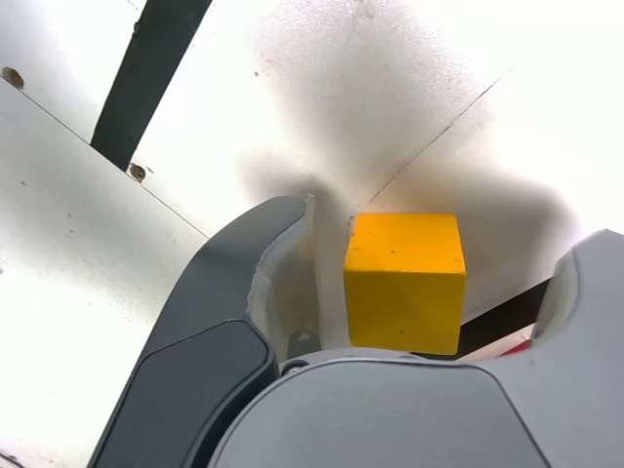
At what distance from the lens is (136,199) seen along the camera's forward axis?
188 mm

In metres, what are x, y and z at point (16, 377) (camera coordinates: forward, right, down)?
(0.328, -0.255, 0.125)

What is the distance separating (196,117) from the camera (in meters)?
0.156

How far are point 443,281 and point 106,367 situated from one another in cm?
26.5

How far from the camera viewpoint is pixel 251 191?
17.0 centimetres

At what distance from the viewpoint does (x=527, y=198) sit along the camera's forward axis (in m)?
0.143

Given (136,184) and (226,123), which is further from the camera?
(136,184)

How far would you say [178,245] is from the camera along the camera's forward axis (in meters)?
0.198

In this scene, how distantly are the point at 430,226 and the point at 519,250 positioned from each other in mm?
42

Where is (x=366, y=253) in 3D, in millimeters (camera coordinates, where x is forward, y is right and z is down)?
(137, 21, 7)

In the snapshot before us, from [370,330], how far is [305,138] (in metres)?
0.078

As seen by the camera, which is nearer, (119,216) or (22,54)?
(22,54)

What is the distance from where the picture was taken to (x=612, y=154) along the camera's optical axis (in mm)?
129

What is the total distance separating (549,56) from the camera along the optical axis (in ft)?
0.387

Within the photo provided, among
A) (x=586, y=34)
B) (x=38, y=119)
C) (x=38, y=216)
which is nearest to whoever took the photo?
(x=586, y=34)

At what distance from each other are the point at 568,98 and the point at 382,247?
77 mm

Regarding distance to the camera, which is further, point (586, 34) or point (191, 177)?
point (191, 177)

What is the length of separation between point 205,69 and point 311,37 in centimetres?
4.3

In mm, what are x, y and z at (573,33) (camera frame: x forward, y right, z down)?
(114, 80, -61)

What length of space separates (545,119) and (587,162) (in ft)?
0.074

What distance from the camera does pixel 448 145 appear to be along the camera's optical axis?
0.458 ft

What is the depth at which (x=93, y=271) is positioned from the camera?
226 millimetres

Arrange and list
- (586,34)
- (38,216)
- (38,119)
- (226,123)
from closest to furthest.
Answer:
(586,34)
(226,123)
(38,119)
(38,216)
